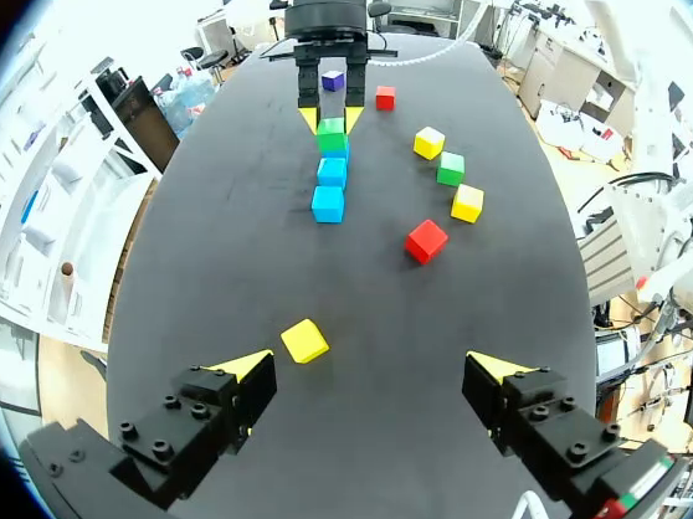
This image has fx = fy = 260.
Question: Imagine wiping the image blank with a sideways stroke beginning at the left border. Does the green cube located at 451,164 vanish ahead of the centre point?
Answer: no

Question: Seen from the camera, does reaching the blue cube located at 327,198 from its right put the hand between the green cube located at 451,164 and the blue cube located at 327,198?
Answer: yes

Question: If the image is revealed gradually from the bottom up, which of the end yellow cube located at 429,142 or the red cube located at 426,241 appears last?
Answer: the end yellow cube

